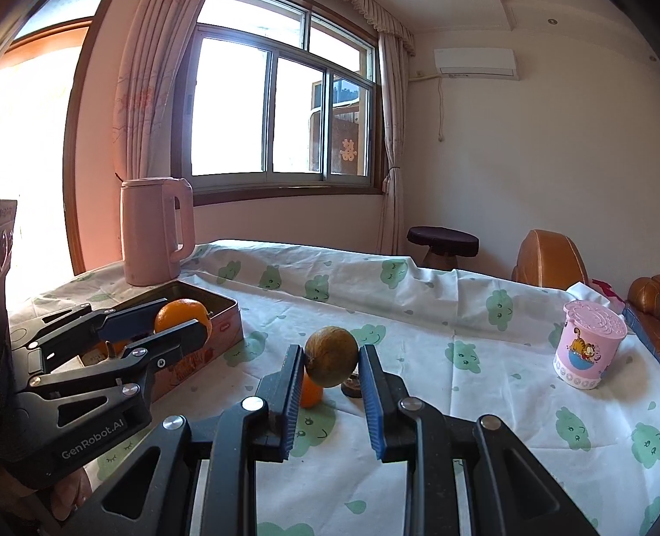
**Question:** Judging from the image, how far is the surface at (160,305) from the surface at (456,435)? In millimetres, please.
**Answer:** 182 mm

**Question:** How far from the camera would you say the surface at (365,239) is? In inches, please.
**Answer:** 90.2 in

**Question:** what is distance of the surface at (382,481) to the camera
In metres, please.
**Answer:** 0.140 m

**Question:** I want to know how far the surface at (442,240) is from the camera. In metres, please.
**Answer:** 1.854 m

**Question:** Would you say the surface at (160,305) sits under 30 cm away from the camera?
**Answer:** yes

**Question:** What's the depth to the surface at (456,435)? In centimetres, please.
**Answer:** 6.3 cm

